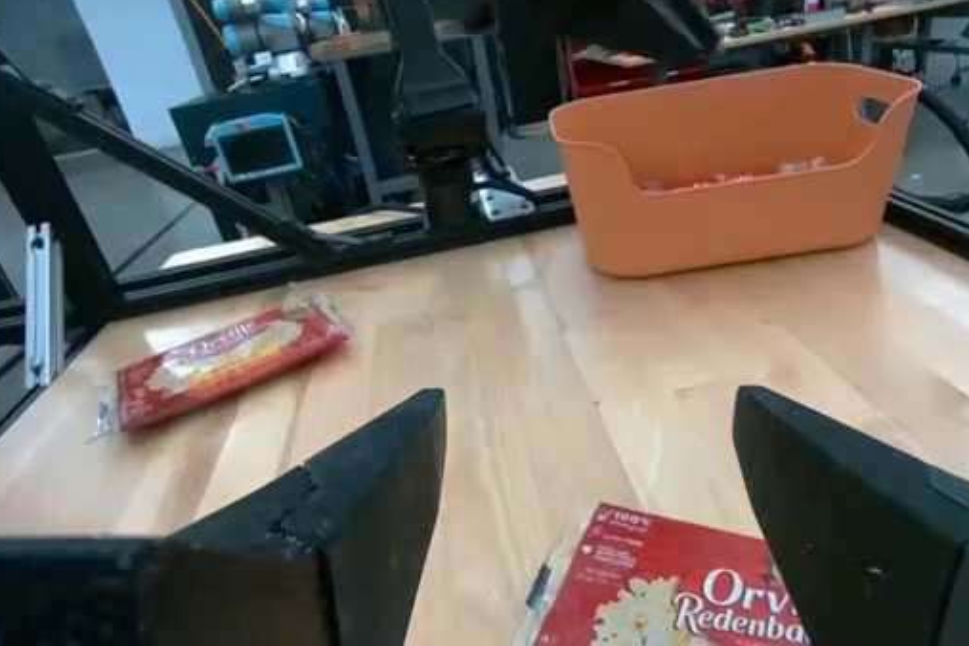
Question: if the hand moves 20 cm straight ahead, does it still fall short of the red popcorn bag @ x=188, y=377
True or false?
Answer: True.

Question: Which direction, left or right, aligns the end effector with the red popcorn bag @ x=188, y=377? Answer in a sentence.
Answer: Relative to the end effector, the red popcorn bag @ x=188, y=377 falls on the left.

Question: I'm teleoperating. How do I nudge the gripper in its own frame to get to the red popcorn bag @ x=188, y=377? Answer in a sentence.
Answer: In the end effector's own frame, reaching the red popcorn bag @ x=188, y=377 takes a move of 25.3 cm left, 14.6 cm down and 29.4 cm forward.

